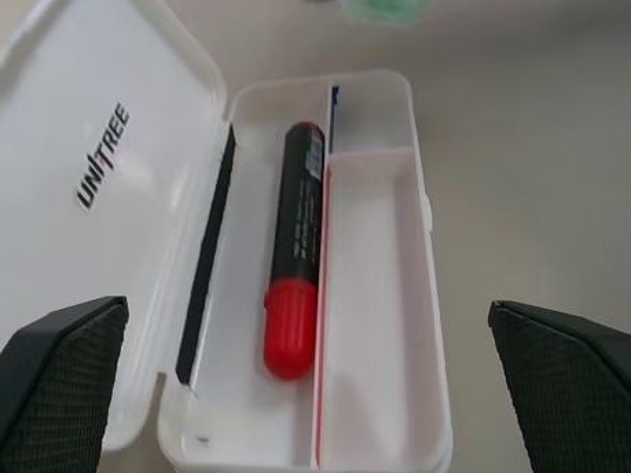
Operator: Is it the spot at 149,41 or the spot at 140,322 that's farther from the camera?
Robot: spot at 149,41
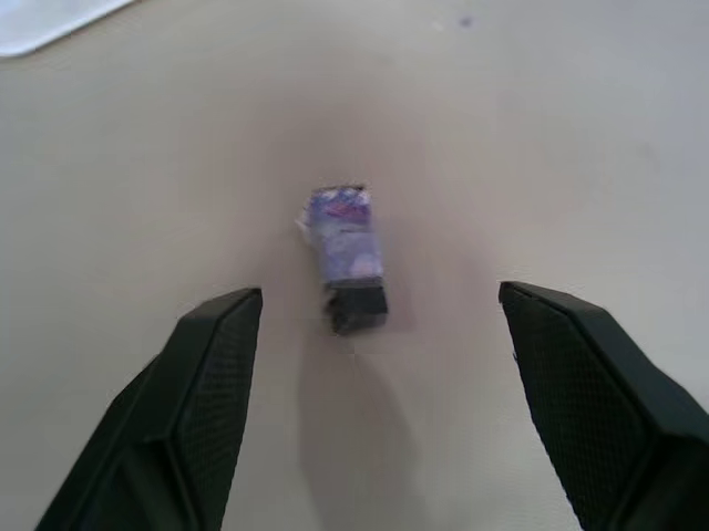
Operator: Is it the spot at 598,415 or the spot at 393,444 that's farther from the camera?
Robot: spot at 393,444
